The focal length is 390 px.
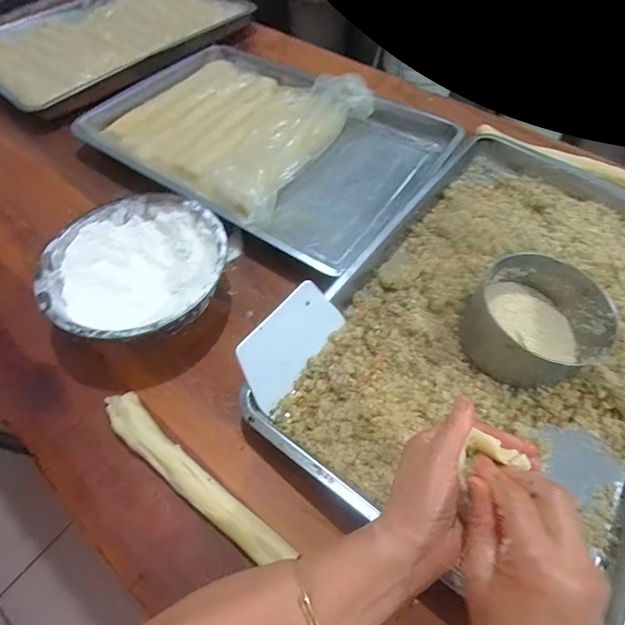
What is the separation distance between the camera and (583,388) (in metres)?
0.43

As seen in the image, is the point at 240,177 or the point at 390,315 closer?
the point at 390,315

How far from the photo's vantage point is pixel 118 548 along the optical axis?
381 millimetres

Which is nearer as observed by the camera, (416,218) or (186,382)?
(186,382)

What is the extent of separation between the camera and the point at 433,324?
0.47 m

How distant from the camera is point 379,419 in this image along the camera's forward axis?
16.08 inches

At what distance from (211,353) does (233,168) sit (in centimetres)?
27.1

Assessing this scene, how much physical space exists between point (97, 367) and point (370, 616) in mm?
422

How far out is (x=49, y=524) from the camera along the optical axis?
1043 mm

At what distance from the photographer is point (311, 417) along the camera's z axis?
0.43 metres

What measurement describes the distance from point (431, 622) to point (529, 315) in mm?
339

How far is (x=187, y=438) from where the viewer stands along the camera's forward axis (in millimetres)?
467

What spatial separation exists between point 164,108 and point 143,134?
0.236 ft

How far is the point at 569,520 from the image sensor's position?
236mm

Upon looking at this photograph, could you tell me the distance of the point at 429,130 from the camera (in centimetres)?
69.9

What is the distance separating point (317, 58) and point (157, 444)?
966mm

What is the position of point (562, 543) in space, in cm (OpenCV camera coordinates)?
(14.6, 13.5, 22.6)

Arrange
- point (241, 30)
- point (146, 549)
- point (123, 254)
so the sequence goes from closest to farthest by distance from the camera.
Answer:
point (146, 549), point (123, 254), point (241, 30)

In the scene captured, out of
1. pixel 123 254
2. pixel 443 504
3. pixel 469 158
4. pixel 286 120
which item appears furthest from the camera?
pixel 286 120

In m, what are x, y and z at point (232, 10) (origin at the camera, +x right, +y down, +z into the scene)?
(-0.194, -0.736, 0.942)

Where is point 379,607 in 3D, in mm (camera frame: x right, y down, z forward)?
(46, 202, 265)

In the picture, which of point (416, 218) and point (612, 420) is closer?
point (612, 420)

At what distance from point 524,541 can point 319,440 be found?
21.8 cm
